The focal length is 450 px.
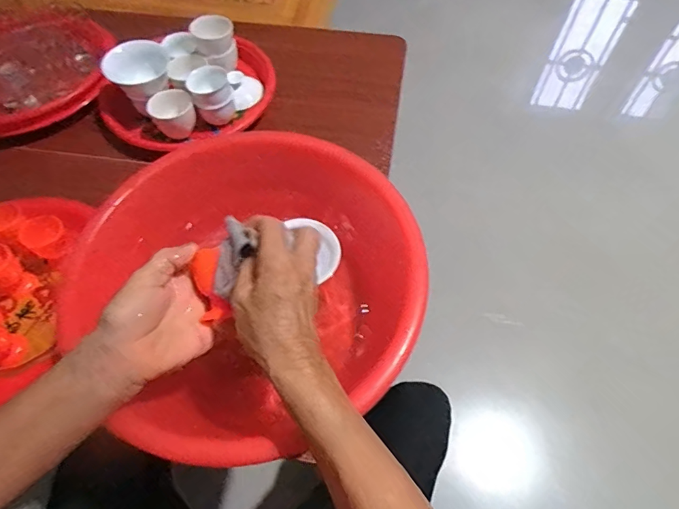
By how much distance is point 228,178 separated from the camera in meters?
0.51

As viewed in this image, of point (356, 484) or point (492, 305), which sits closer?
point (356, 484)

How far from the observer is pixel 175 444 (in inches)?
12.98

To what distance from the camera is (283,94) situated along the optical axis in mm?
664

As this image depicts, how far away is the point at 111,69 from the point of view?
614 mm

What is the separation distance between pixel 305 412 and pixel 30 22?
713mm

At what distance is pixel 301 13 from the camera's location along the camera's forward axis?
0.86 metres

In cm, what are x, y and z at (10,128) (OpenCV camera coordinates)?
(-44.4, -16.9, 60.8)

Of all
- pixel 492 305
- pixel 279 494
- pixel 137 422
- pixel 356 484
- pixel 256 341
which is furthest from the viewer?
pixel 492 305

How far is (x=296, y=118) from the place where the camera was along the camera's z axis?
0.65 meters

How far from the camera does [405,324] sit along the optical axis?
382 mm

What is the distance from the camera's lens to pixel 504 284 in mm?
2133

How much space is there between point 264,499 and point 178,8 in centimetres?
97.0

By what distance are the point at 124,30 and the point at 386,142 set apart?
1.691 feet

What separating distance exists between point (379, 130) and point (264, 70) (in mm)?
194

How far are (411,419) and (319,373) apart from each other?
356 millimetres

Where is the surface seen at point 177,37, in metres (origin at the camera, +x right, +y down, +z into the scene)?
(-0.242, -0.324, 0.674)

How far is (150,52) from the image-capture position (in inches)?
24.69

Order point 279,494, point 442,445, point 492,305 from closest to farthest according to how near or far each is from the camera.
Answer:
point 442,445
point 279,494
point 492,305

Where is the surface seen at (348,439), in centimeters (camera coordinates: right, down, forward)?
(0.5, 11.7, 28.6)

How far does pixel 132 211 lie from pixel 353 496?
357mm

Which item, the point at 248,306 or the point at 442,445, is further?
the point at 442,445

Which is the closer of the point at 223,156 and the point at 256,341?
the point at 256,341
